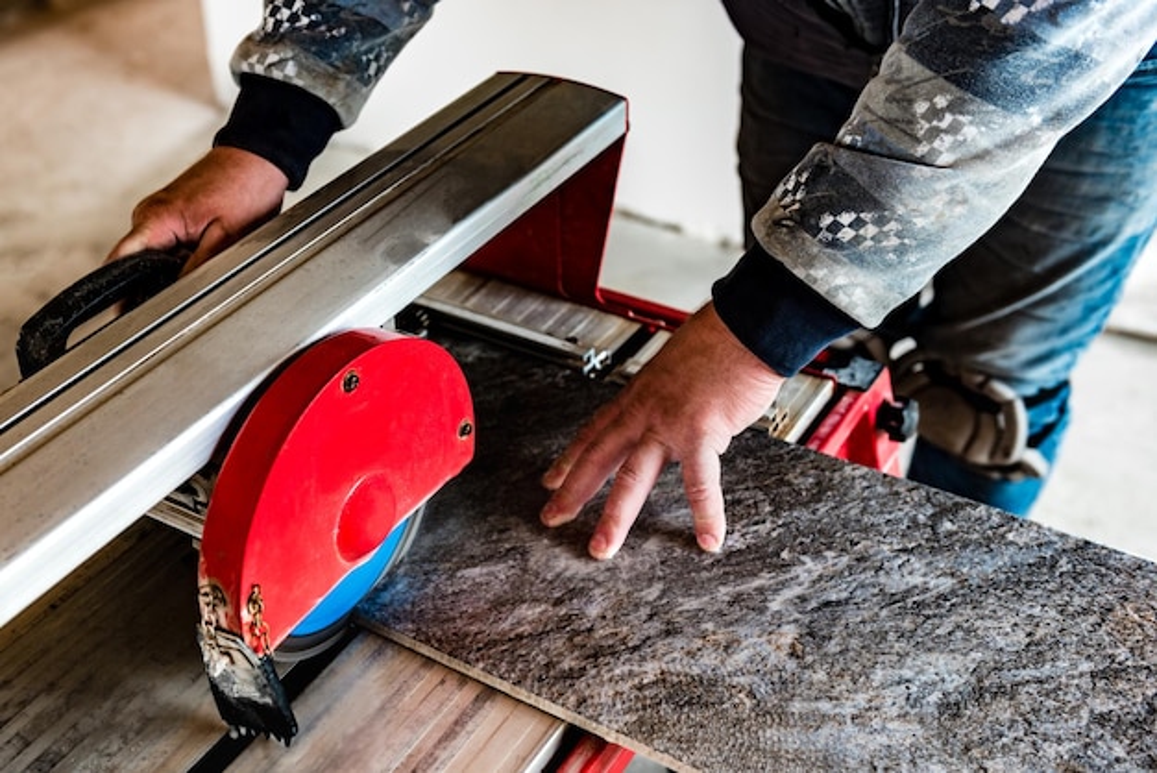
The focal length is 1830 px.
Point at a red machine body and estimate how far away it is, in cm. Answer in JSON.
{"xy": [329, 474], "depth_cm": 110.2}
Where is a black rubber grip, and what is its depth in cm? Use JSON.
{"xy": [93, 302], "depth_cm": 116.7}
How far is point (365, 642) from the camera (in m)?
1.216
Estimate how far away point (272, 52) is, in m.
1.347
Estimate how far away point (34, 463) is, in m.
1.035
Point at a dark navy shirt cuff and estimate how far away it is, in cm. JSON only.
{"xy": [777, 313], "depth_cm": 120.6}
